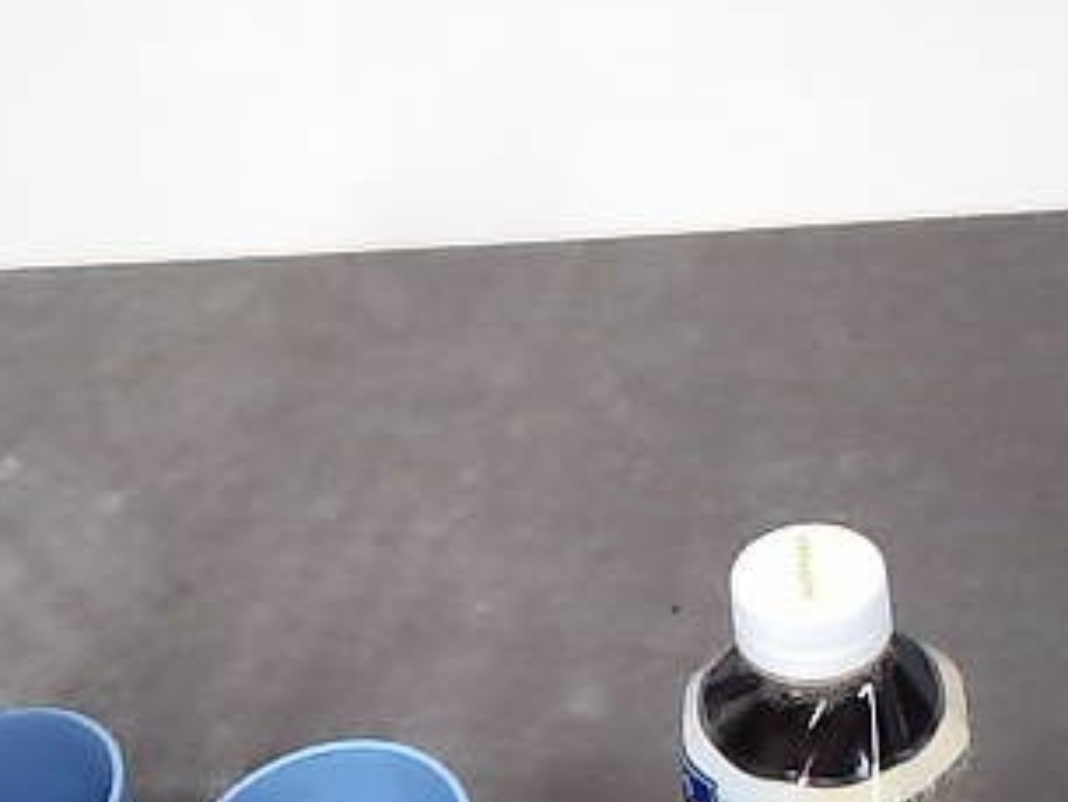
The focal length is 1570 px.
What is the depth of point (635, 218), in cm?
82.3
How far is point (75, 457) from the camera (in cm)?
79.1
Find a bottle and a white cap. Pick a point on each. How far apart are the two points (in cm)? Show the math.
Bottle: pixel (824, 733), depth ~ 31.6 cm
White cap: pixel (807, 583), depth ~ 31.1 cm
Offset across the image ~ 3.1 cm
Depth offset = 31.6 - 31.1 = 0.5 cm
Straight-line distance = sqrt(offset across the image**2 + depth offset**2) = sqrt(3.1**2 + 0.5**2) = 3.1 cm
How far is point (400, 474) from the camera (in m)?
0.720
